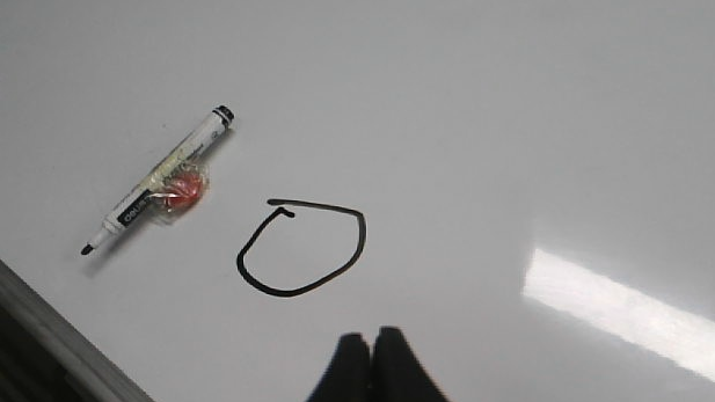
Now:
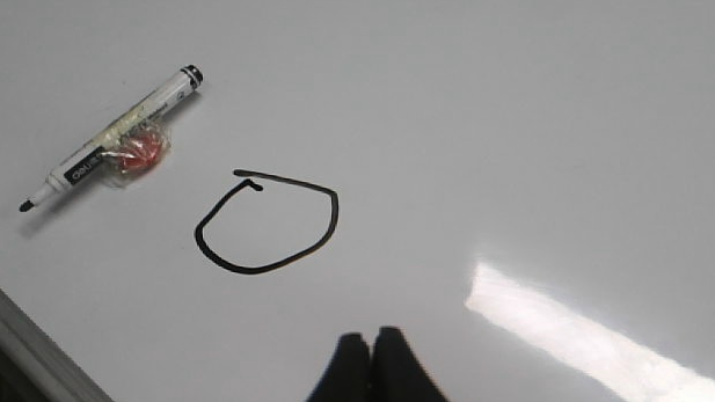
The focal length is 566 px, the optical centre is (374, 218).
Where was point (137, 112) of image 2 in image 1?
[176, 155]
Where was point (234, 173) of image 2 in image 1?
[268, 202]
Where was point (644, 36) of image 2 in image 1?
[655, 31]
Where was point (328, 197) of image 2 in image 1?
[355, 218]
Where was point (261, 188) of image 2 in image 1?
[293, 214]
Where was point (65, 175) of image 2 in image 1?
[118, 219]
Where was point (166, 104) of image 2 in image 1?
[202, 145]
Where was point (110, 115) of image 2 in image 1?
[153, 159]
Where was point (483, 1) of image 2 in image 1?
[492, 13]
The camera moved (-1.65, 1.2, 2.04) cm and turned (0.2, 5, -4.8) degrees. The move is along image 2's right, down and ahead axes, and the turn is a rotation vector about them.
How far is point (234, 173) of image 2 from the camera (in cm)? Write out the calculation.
In image 1: (268, 202)
Lens distortion: small
Without the rotation = (268, 202) rotated by (-0.2, -5, 4.8) degrees = (218, 193)
Parallax in y = 193 - 173 = 20 px
Pixels from centre = 193 - 218 = -25 px
Depth = (focal length * move down - pixels from centre * move ahead) / parallax = (566 * 1.2 - (-25) * 2.04) / 20 = (679.2 - (-51)) / 20 = 730.2 / 20 = 36.5 cm
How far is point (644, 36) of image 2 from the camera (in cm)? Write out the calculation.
In image 1: (655, 31)
Lens distortion: small
Without the rotation = (655, 31) rotated by (-0.2, -5, 4.8) degrees = (609, 62)
Parallax in x = 609 - 644 = -35 px
Pixels from centre = 609 - 374 = 235 px
Depth = (focal length * move right - pixels from centre * move ahead) / parallax = (566 * (-1.65) - 235 * 2.04) / (-35) = (-933.9 - 479.4) / (-35) = -1413.3 / (-35) = 40.4 cm
